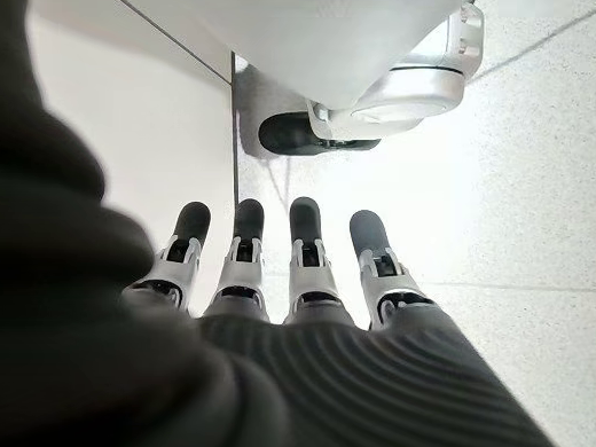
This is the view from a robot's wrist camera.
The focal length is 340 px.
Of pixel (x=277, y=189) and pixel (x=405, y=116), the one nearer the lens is pixel (x=405, y=116).
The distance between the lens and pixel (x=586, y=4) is forty-eight centimetres.
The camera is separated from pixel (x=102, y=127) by twenty-two centimetres.
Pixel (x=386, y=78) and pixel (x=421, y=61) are two centimetres apart.
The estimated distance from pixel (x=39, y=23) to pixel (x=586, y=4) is sixty-three centimetres.
